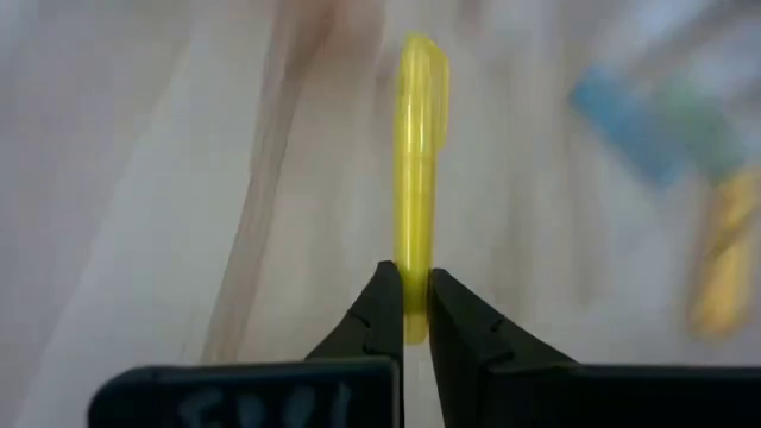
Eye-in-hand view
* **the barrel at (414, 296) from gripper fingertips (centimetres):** 1.2
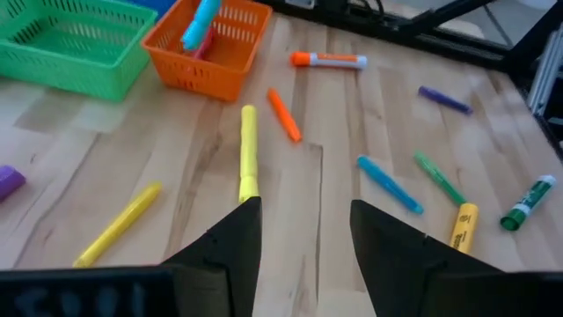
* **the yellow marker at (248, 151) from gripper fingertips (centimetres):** 18.7
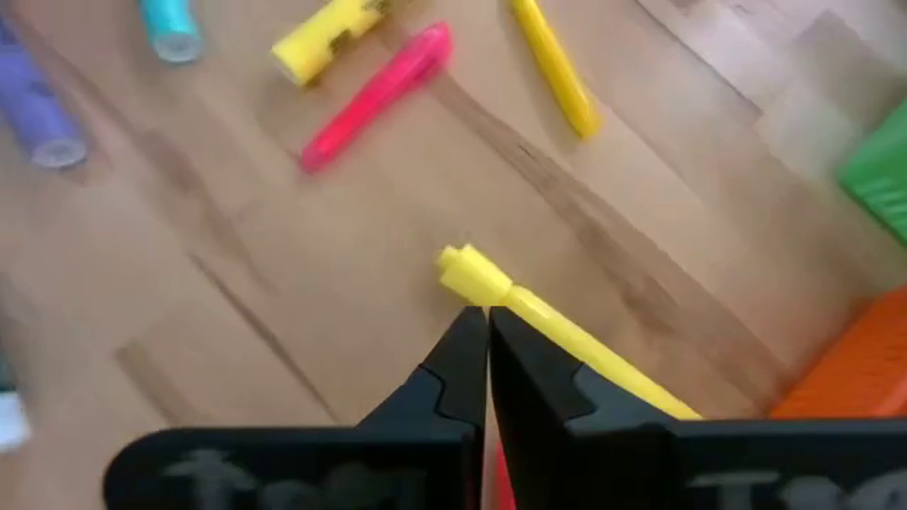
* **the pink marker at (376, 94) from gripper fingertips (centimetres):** 12.3
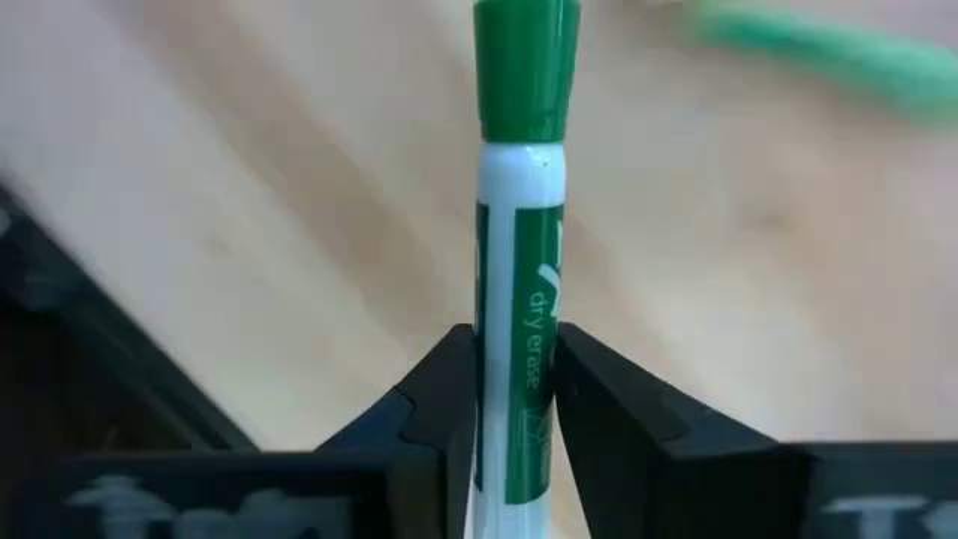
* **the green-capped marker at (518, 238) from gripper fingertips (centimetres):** 3.4
